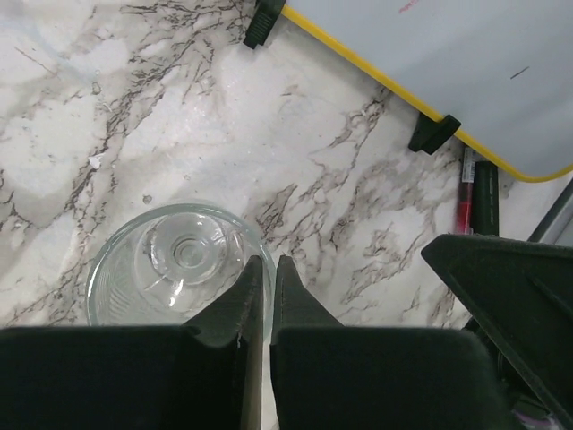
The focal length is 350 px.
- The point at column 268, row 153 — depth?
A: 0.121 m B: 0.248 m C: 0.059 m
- B: 0.248 m
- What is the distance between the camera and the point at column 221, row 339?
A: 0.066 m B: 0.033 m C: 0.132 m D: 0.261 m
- A: 0.066 m
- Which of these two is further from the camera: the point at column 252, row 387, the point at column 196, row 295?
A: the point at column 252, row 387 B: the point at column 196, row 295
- B: the point at column 196, row 295
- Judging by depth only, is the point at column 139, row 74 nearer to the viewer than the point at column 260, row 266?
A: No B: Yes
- A: No
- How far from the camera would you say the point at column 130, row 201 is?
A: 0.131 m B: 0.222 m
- B: 0.222 m
